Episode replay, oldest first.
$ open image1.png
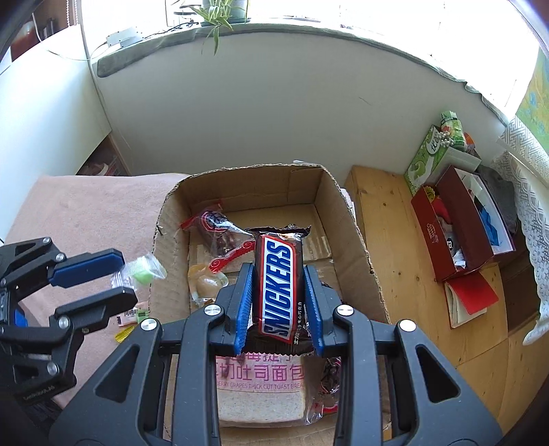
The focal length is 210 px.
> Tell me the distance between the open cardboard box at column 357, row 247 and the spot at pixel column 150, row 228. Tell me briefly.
I'd say 24.2 centimeters.
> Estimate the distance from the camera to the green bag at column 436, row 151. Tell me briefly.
It's 49.2 centimeters away.
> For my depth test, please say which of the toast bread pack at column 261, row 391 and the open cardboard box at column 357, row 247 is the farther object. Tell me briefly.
The open cardboard box is farther.
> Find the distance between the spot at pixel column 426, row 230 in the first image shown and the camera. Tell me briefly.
Depth: 53.0 centimeters.
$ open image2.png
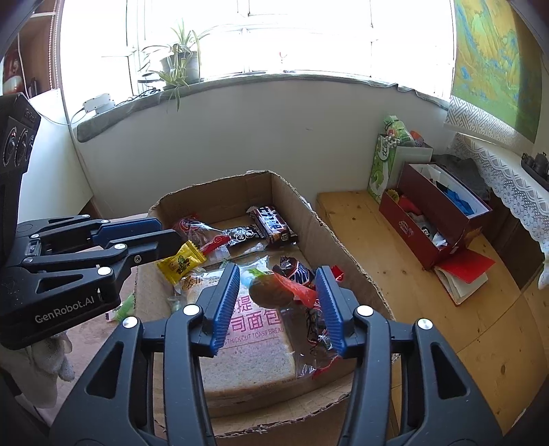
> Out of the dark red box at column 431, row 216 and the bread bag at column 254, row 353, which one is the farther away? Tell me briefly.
Probably the dark red box.
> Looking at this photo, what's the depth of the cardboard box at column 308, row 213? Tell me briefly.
About 21.2 centimeters from the camera.
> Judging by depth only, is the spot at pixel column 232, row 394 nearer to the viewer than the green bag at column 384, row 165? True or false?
true
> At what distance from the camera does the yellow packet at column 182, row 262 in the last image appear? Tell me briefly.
16.4 centimeters.
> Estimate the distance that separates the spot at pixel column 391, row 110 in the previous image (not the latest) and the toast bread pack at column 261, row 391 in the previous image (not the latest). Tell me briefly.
Somewhere around 68.9 centimeters.
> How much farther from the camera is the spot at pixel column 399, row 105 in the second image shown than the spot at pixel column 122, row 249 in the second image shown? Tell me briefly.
That's about 49.6 centimeters.
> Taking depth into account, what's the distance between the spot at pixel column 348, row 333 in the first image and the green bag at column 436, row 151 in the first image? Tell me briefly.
Approximately 67.6 centimeters.
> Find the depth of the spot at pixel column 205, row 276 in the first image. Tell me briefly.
I'd say 19.0 centimeters.
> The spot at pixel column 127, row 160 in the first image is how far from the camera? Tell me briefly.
Around 75.9 centimeters.
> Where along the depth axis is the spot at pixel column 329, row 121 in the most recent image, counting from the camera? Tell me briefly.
Maybe 63.0 centimeters.
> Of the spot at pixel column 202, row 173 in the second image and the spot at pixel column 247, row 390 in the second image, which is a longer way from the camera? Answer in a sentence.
The spot at pixel column 202, row 173 in the second image is the more distant one.
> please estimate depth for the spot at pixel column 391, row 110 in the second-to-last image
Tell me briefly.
Depth: 50.5 centimeters.
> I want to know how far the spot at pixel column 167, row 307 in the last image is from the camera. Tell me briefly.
Its depth is about 17.4 centimeters.
